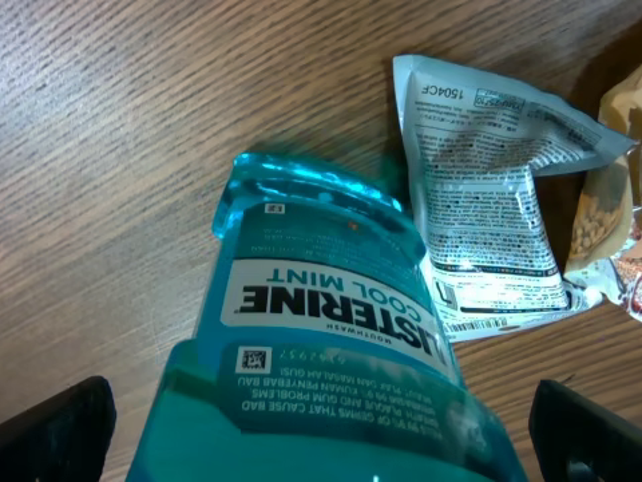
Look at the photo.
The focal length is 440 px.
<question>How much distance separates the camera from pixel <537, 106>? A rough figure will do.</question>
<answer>14 centimeters</answer>
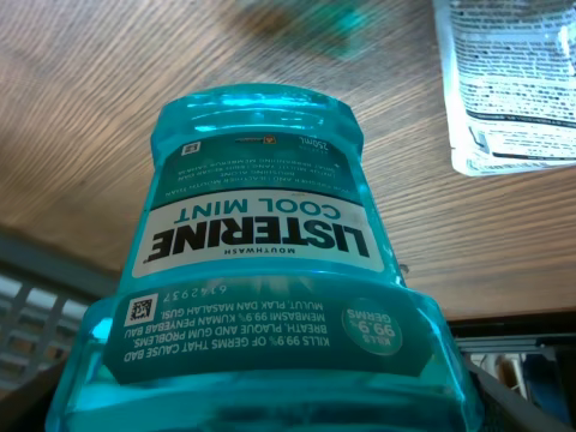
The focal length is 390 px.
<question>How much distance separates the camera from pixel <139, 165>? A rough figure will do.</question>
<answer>25 centimeters</answer>
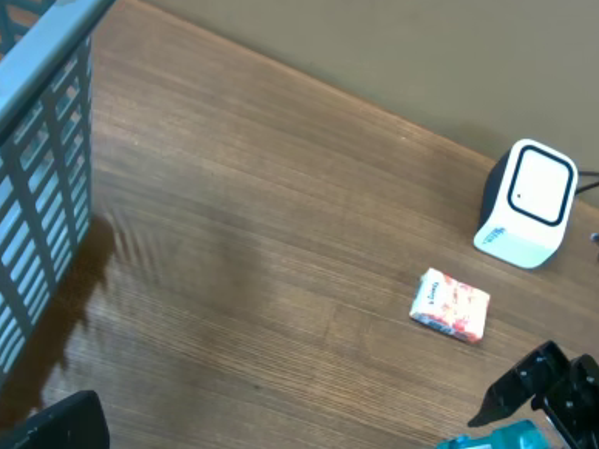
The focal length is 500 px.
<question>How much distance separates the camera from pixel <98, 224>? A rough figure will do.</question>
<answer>49 centimeters</answer>
